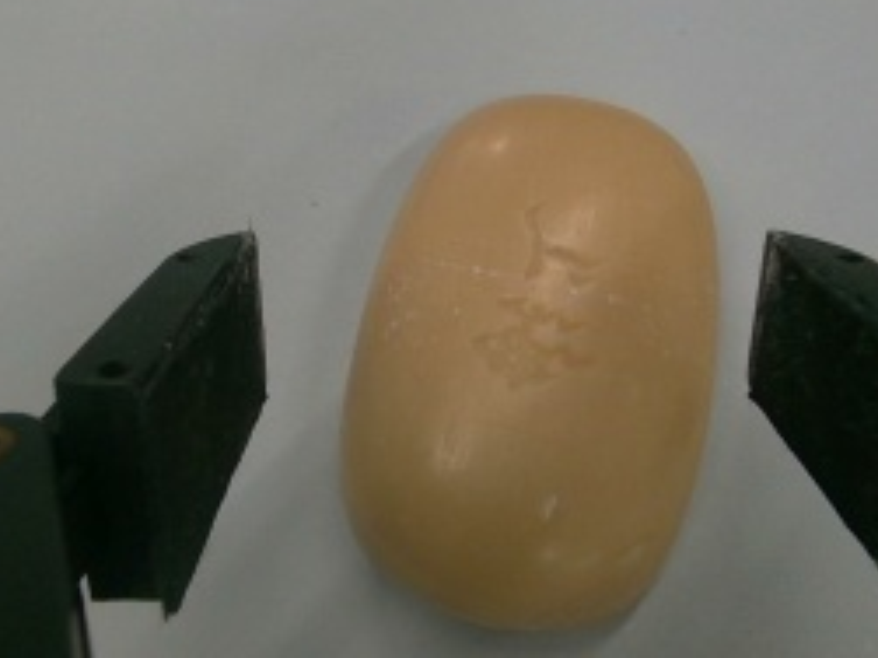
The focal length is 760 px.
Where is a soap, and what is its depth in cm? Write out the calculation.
Location: (533, 369)
Opposite edges: (358, 329), (709, 395)
Apparent span = sqrt((709 - 358)^2 + (395 - 329)^2) = 357 px
Actual span: about 5.6 cm
Depth = focal length * actual span / apparent span = 760 * 5.6 / 357 = 11.9 cm
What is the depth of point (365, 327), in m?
0.126
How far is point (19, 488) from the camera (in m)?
0.061
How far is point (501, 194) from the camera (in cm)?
12.8
